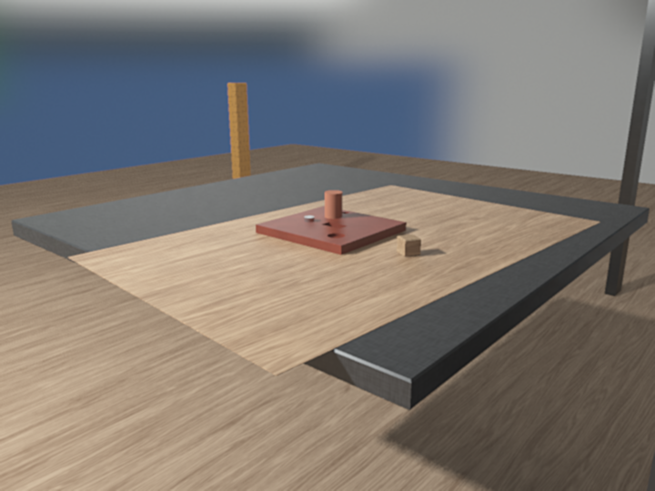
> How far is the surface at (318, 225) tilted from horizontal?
1 deg.
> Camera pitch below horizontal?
17 deg.
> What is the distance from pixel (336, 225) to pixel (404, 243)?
15.2 centimetres.
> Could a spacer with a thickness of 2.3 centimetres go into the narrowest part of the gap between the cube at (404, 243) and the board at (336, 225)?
Yes.
